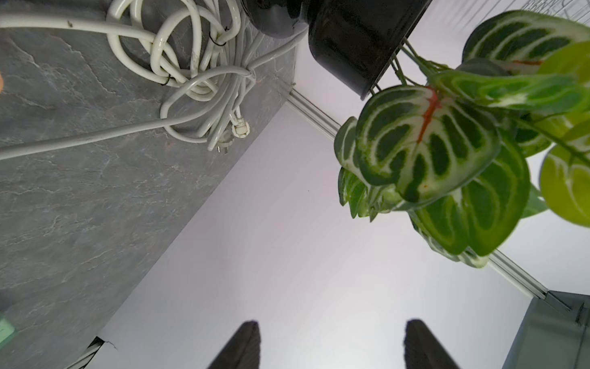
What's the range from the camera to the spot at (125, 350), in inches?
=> 26.6 inches.
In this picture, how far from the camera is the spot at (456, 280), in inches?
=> 30.0 inches.
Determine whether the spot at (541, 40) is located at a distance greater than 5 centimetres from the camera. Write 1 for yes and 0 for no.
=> 1
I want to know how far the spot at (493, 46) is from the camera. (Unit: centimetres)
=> 12.5 centimetres.
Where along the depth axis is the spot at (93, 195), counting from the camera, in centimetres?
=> 31.7 centimetres.
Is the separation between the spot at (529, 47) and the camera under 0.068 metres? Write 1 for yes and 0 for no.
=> 0
